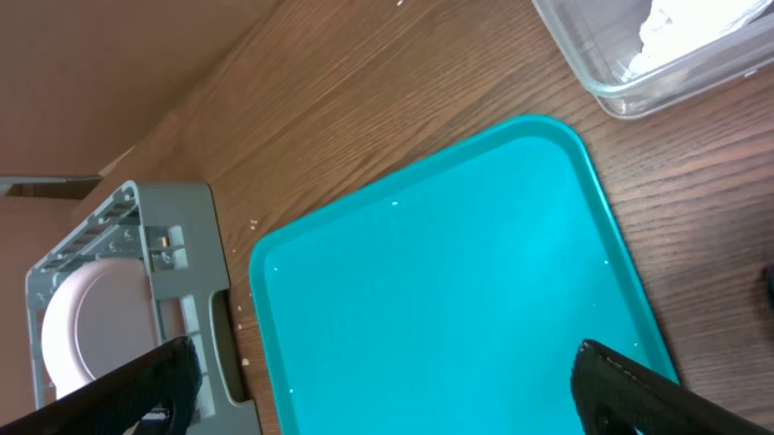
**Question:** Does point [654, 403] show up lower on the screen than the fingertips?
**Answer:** Yep

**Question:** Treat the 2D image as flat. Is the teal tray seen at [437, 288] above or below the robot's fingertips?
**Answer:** Above

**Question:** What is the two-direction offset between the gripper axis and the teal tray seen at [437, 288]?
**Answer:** 0.049m right / 0.146m down

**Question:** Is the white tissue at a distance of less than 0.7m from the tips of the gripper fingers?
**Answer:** Yep

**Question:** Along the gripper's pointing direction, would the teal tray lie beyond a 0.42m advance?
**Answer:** Nope

